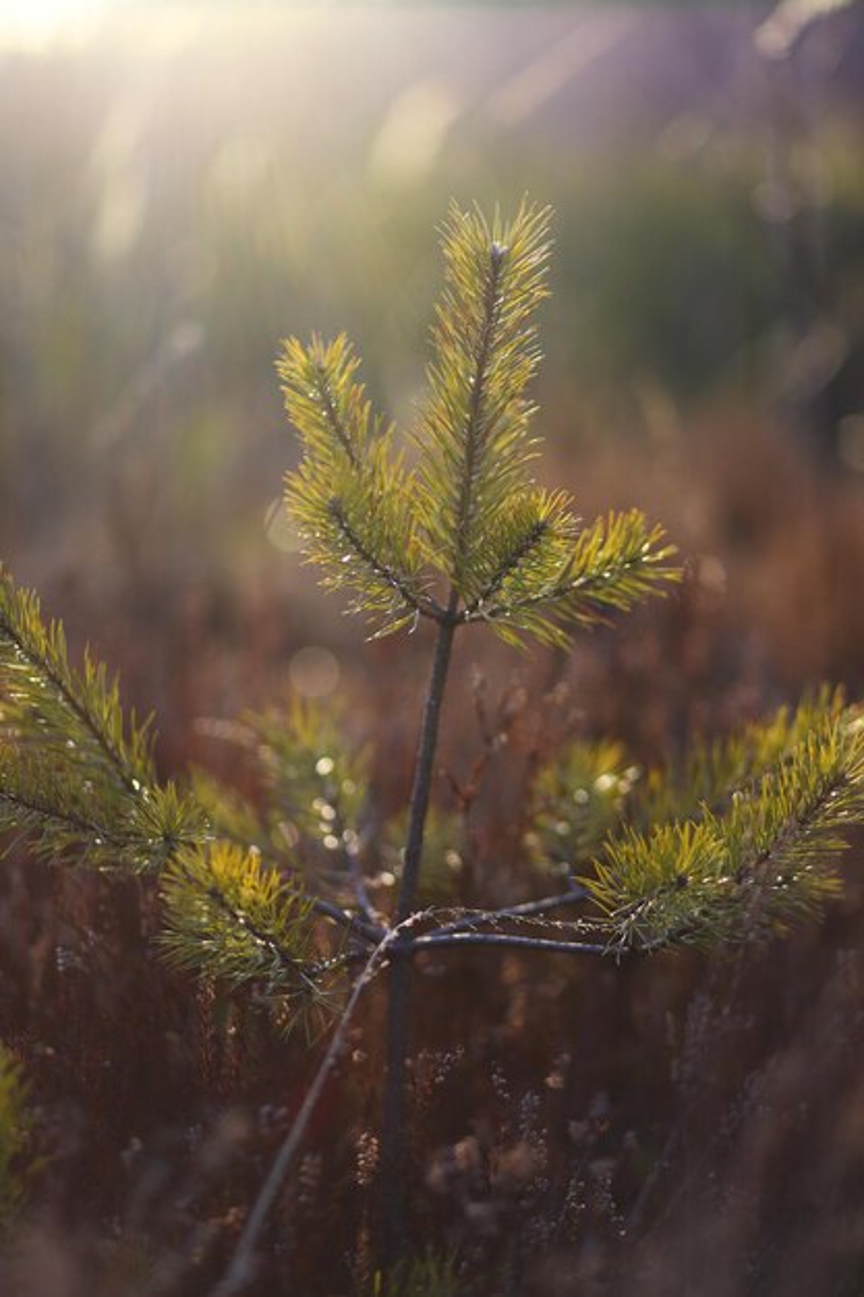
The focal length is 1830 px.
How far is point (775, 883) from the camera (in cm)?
70.0
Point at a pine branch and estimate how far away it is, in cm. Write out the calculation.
Location: (479, 382)
Edge pixels: (454, 585), (525, 204)
Apparent size = sqrt((525 - 454)^2 + (585 - 204)^2) = 388 px
Physical size ≈ 14.3 cm
Depth = focal length * physical size / apparent size = 1830 * 14.3 / 388 = 67.4 cm
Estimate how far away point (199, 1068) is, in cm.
75.5
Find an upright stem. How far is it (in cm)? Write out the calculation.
Location: (405, 968)
Edge pixels: (386, 1260), (454, 595)
Apparent size = sqrt((454 - 386)^2 + (1260 - 595)^2) = 668 px
Physical size ≈ 27.2 cm
Depth = focal length * physical size / apparent size = 1830 * 27.2 / 668 = 74.5 cm
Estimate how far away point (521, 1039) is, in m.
0.927
